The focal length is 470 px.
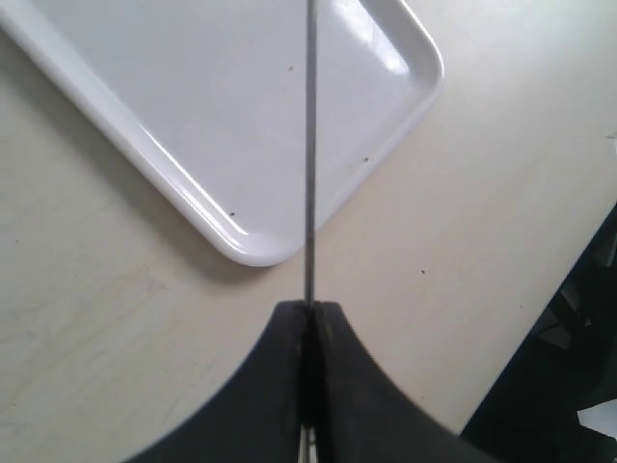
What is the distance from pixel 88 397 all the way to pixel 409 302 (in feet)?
0.592

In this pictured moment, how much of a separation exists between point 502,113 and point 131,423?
11.88 inches

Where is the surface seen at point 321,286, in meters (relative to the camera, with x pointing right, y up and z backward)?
(0.009, -0.044, -0.270)

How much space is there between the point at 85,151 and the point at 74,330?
0.274ft

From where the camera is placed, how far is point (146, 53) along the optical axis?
24.5 centimetres

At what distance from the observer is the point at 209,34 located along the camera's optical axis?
0.260m

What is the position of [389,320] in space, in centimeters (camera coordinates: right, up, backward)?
(5.0, -6.7, -28.5)

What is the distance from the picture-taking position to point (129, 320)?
8.98 inches

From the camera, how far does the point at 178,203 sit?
0.236 meters

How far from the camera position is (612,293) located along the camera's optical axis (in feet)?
1.479

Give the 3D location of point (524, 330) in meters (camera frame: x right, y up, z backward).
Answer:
(0.148, -0.082, -0.326)

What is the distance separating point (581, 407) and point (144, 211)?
42.9 centimetres

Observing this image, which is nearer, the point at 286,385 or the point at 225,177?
the point at 286,385

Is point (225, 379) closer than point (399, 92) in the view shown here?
Yes

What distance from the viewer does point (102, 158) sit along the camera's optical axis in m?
0.232

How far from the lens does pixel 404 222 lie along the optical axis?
0.298 m

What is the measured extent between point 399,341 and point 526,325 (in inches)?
4.06

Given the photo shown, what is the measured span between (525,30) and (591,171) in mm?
119

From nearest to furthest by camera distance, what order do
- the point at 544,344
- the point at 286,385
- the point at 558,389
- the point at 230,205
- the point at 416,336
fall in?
the point at 286,385, the point at 230,205, the point at 416,336, the point at 558,389, the point at 544,344

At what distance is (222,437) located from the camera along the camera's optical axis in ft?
0.206

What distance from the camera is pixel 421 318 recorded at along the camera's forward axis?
294mm

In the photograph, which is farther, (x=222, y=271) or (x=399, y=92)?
(x=399, y=92)

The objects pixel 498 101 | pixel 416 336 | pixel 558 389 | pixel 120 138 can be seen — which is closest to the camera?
pixel 120 138
